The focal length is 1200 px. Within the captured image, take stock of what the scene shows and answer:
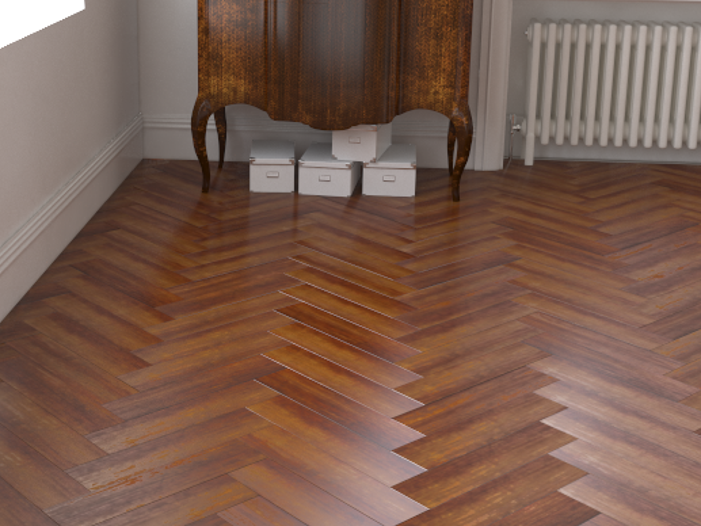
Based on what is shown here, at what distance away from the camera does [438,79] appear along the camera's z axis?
17.3 ft

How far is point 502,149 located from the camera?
6.01 metres

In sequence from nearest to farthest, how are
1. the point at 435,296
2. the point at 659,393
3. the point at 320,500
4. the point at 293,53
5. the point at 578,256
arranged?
the point at 320,500 < the point at 659,393 < the point at 435,296 < the point at 578,256 < the point at 293,53

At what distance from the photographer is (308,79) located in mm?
5224

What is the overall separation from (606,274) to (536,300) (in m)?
0.43

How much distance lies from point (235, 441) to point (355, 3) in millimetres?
2509

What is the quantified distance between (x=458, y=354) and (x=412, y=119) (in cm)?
240

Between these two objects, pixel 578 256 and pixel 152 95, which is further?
pixel 152 95

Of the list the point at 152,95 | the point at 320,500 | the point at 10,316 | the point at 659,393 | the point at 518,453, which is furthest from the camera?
the point at 152,95

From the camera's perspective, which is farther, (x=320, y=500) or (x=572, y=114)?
(x=572, y=114)

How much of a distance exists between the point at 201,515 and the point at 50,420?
25.8 inches

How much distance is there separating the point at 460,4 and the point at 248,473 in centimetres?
278

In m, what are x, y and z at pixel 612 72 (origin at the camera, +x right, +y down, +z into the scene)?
(1.30, -0.95, 5.98)

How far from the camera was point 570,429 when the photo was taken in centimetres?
332

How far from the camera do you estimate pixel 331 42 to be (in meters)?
5.17

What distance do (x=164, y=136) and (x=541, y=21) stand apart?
2023mm

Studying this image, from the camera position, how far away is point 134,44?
5834 millimetres

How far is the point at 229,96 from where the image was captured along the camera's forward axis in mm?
5320

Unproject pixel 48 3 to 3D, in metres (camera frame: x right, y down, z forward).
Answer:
(-1.24, -1.07, 4.85)

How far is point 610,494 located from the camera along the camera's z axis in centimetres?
299

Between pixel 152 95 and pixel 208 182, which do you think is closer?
pixel 208 182

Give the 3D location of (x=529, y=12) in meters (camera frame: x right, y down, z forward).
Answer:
(0.92, -1.29, 6.15)

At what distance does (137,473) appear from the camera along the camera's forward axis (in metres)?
3.01
